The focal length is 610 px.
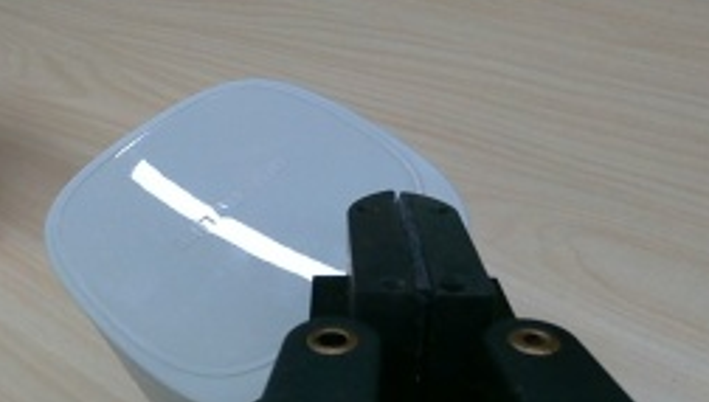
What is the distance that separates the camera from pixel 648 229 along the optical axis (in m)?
0.26

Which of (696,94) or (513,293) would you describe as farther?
(696,94)

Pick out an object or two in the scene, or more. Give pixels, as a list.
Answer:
- lid (229, 240)

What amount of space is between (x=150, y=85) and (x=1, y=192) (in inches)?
4.09

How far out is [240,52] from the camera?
38.4 cm

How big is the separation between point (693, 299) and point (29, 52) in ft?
1.36

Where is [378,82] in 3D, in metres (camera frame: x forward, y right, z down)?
(0.348, 0.014, -0.067)

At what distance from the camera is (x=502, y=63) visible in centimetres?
35.2

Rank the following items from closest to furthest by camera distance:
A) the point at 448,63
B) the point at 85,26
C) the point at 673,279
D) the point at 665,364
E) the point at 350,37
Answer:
1. the point at 665,364
2. the point at 673,279
3. the point at 448,63
4. the point at 350,37
5. the point at 85,26

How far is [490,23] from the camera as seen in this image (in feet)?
1.25

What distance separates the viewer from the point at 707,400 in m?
0.21

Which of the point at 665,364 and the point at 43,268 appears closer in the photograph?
the point at 665,364

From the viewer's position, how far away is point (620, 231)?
263 mm

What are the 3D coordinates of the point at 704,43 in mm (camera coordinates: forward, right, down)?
(347, 198, -89)

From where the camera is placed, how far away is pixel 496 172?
29.3 centimetres

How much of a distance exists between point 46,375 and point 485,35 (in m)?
0.30

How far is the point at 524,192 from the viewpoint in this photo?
283mm

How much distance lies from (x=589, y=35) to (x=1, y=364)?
0.35 meters
